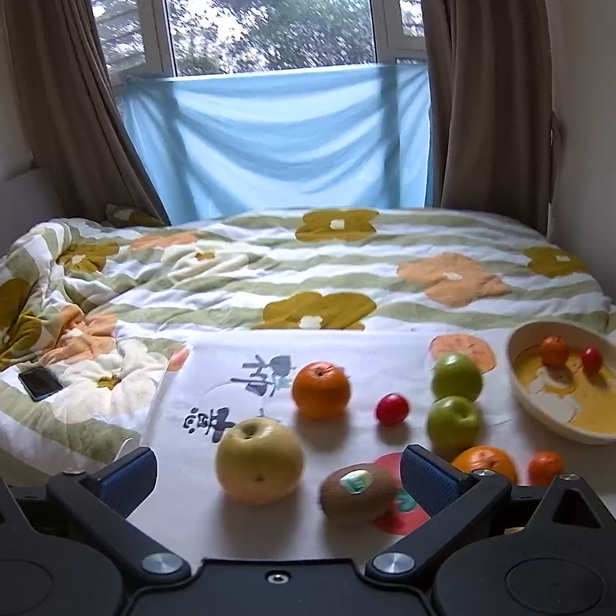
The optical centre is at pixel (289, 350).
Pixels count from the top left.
**Question:** Write the position of the dark phone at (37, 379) relative to the camera as x, y, z, in m, using the axes x right, y down, z forward.
**Answer:** (-0.564, 0.044, 0.796)

**Question:** so where's the green apple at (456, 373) relative to the camera? x, y, z please, in m, axes x right, y down, z forward.
**Answer:** (0.171, 0.011, 0.352)

